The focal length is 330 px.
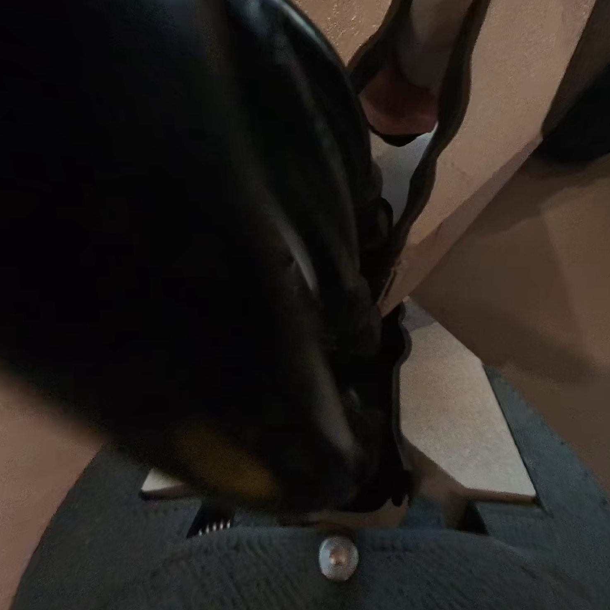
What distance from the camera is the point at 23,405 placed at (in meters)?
0.155

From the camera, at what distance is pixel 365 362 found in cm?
8.9

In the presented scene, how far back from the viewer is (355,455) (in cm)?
6.8

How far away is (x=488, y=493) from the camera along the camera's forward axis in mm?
57

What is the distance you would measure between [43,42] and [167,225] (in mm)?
14

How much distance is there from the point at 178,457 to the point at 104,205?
2.9 centimetres

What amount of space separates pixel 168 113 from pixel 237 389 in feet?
0.088

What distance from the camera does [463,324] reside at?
0.170 metres

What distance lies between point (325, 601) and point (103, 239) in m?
0.051

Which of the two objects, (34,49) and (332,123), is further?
(332,123)

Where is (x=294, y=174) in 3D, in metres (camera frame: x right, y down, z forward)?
(-0.001, -0.017, 0.046)

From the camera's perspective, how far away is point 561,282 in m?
0.180

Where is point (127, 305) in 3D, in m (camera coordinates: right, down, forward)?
(-0.015, 0.000, 0.031)

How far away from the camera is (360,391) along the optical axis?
0.085 meters

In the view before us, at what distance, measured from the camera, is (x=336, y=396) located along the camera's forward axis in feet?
0.212

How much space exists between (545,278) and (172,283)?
0.214 m

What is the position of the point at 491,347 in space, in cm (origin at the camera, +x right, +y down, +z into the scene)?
(9.9, 2.3, 16.4)

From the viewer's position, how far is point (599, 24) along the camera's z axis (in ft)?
0.256
